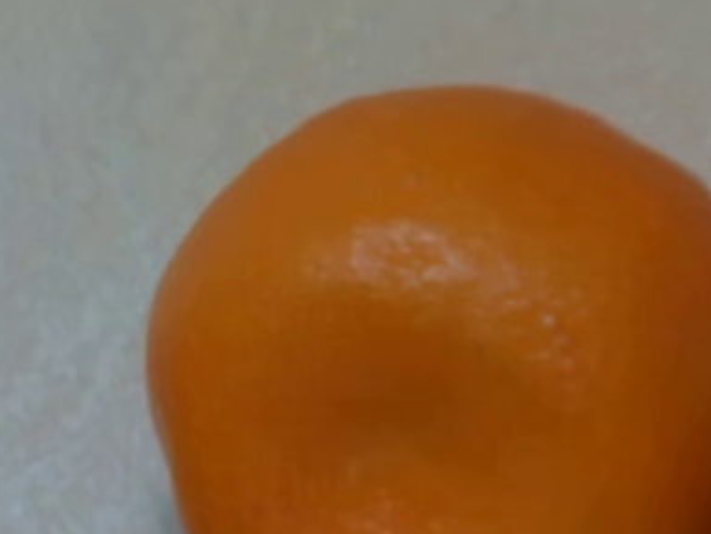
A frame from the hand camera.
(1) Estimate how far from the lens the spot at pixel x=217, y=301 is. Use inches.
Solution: 4.8 inches, roughly.
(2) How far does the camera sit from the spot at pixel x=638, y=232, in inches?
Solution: Depth: 4.5 inches.
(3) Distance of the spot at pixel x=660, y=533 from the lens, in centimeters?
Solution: It's roughly 11.5 centimeters from the lens.
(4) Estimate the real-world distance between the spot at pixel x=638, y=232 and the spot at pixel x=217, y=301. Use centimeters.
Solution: Looks like 4.5 centimeters.
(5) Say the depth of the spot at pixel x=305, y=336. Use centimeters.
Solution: Maybe 11.6 centimeters.
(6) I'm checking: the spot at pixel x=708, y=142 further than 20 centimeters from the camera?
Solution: Nope.
